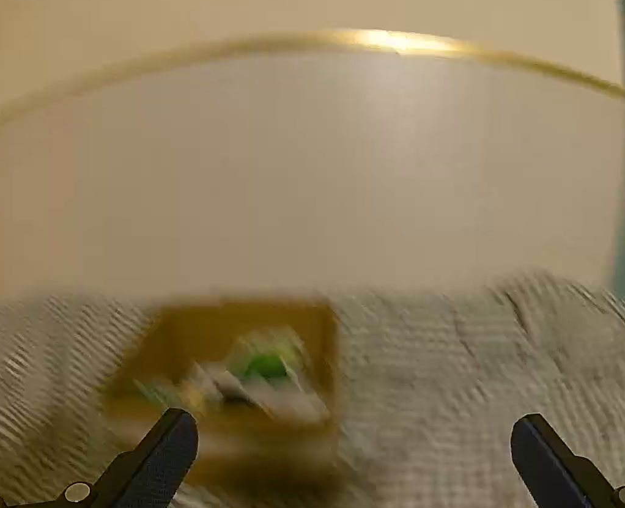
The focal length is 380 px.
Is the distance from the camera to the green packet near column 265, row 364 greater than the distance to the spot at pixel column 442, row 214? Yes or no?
no

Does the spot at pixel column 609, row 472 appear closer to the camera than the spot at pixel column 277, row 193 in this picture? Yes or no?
yes

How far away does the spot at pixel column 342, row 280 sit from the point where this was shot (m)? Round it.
0.73 meters

